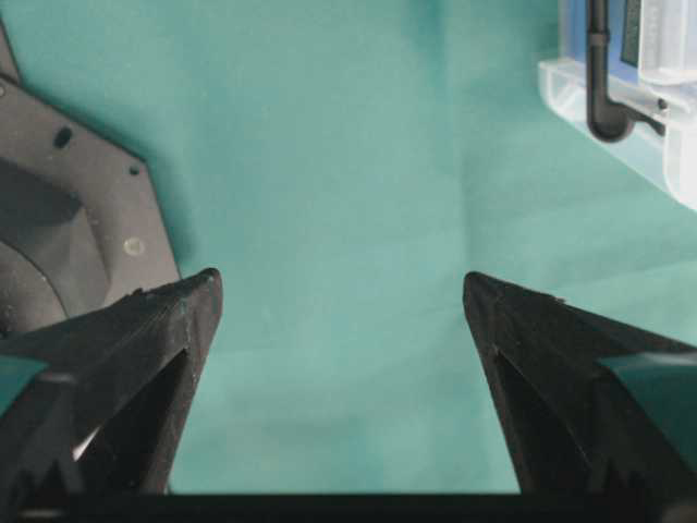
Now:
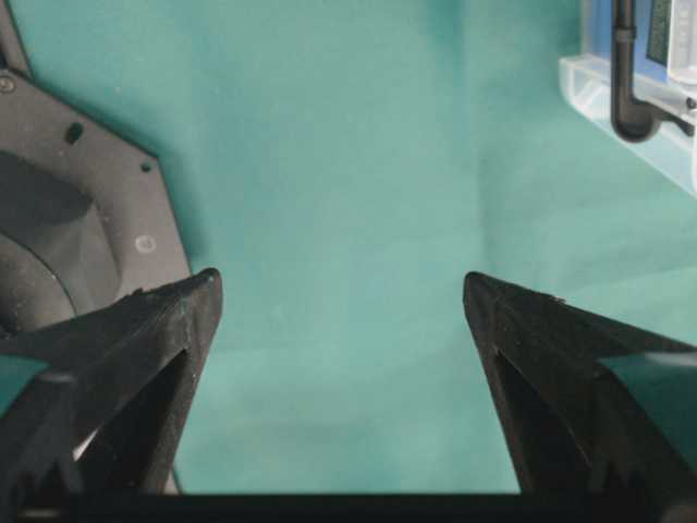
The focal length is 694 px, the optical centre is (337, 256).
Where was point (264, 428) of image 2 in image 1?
[253, 429]
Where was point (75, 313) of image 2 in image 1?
[66, 314]
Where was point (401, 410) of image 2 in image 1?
[389, 409]
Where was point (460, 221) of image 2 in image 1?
[444, 222]
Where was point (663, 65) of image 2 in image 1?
[635, 67]
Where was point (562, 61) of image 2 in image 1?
[541, 64]
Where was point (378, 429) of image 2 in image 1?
[366, 429]
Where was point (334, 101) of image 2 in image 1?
[319, 105]
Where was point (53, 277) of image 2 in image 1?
[44, 278]
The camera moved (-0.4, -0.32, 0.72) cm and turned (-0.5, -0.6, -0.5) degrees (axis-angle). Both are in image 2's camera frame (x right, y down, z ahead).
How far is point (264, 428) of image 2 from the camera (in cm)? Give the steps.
Match in image 1: (253, 429)
Lens distortion: small
Without the rotation = (253, 429) rotated by (0.5, 0.6, 0.5) degrees = (259, 422)
Disparity in y = 422 - 428 = -6 px, too small to triangulate
Depth ~ 48.9 cm
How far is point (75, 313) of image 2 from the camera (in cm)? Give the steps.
Match in image 1: (66, 314)
Lens distortion: small
Without the rotation = (66, 314) rotated by (0.5, 0.6, 0.5) degrees = (74, 305)
Disparity in y = 305 - 313 = -8 px, too small to triangulate
Depth ~ 36.3 cm
